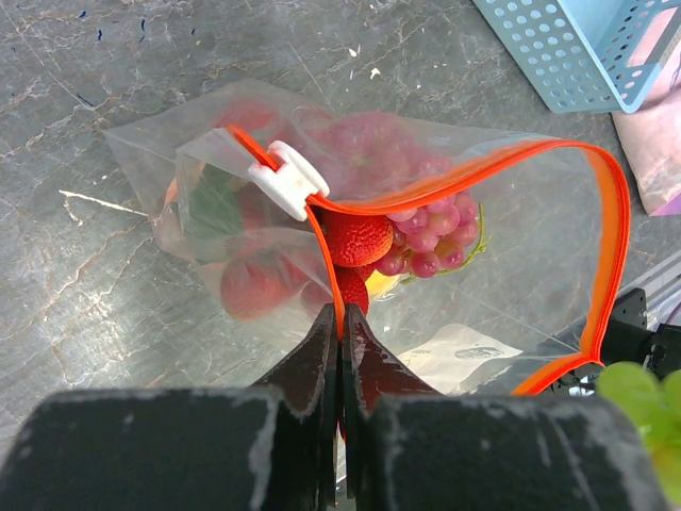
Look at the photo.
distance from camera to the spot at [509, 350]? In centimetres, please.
48.7 centimeters
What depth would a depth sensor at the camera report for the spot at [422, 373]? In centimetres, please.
42.7 centimeters
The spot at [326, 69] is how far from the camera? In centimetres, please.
33.4 centimeters
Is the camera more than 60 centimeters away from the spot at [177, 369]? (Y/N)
N
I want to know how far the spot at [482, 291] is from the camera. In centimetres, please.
45.3 centimeters
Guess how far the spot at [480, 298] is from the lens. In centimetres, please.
45.3 centimeters
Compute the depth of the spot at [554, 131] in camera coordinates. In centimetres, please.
46.0 centimeters
